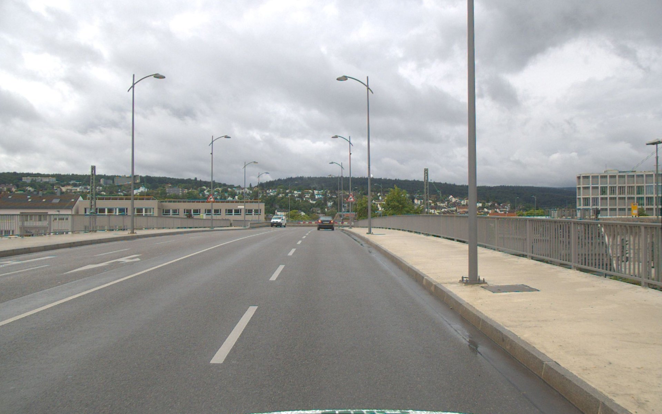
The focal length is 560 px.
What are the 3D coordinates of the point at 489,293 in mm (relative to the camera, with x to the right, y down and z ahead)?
(2589, 1438, 9398)

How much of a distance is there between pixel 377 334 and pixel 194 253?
11370 mm

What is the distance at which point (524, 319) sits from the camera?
7.21m

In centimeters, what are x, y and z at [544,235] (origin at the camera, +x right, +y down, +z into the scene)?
(481, 70, 1285)

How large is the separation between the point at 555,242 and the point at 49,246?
17.4 metres

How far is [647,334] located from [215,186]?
50222mm

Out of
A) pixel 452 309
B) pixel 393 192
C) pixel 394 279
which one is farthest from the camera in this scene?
pixel 393 192

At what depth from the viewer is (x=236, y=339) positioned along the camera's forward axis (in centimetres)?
658

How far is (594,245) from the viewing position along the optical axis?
1049cm

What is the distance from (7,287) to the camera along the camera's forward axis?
1041cm

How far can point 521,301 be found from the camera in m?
8.42

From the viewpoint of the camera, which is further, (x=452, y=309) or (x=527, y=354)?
(x=452, y=309)

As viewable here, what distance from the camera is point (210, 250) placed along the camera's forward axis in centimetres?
1849

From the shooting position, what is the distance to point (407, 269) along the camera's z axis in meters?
13.6

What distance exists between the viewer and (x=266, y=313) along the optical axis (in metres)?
8.30

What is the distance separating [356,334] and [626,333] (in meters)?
3.14

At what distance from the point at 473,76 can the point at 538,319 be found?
4458 millimetres

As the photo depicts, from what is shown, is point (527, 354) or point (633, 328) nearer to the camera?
point (527, 354)

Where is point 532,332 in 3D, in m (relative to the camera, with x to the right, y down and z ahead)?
(2.29, 1.43, 6.53)

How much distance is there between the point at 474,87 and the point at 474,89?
42 millimetres

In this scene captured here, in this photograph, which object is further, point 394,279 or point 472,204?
point 394,279

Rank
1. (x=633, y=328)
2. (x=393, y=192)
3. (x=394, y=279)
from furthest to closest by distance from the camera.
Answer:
(x=393, y=192) → (x=394, y=279) → (x=633, y=328)

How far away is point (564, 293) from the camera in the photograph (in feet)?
31.3
